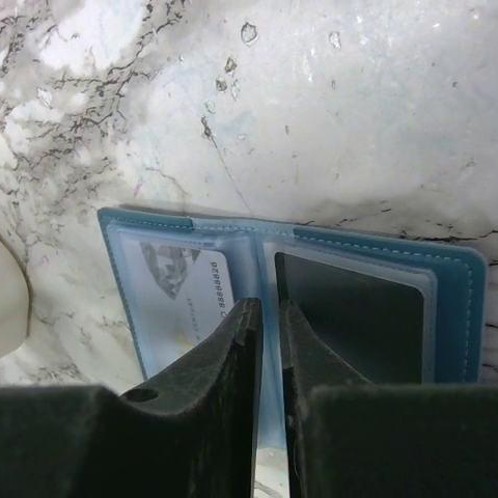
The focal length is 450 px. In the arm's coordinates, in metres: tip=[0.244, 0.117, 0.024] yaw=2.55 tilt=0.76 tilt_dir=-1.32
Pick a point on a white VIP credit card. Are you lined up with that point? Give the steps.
White VIP credit card: at (181, 280)
Spot straight below the gripper: (290, 294)
Offset right in the picture ≈ -0.039 m
Offset up in the picture ≈ 0.001 m
Picture right, in the arm's axes = (cos(yaw), sin(yaw)) = (cos(2.55), sin(2.55)) = (-0.830, 0.558)
Picture up, in the arm's axes = (-sin(yaw), cos(yaw)) = (-0.558, -0.830)
Move = offset right × picture right + offset up × picture up = -0.039 × (-0.830, 0.558) + 0.001 × (-0.558, -0.830) = (0.032, -0.023) m
Target = tip + move = (0.244, 0.117) + (0.032, -0.023) = (0.276, 0.094) m
Length of the move = √(0.032² + (-0.023)²) = 0.039 m
Lined up (within 0.02 m)? 0.039 ≥ 0.02, so no
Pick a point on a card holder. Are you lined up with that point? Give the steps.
Card holder: at (388, 293)
Spot straight below the gripper: (290, 294)
Offset right in the picture ≈ 0.039 m
Offset up in the picture ≈ 0.015 m
Picture right, in the arm's axes = (cos(yaw), sin(yaw)) = (cos(2.55), sin(2.55)) = (-0.830, 0.558)
Picture up, in the arm's axes = (-sin(yaw), cos(yaw)) = (-0.558, -0.830)
Move = offset right × picture right + offset up × picture up = 0.039 × (-0.830, 0.558) + 0.015 × (-0.558, -0.830) = (-0.041, 0.009) m
Target = tip + move = (0.244, 0.117) + (-0.041, 0.009) = (0.203, 0.126) m
Length of the move = √((-0.041)² + 0.009²) = 0.042 m
Lined up (within 0.02 m)? 0.042 ≥ 0.02, so no
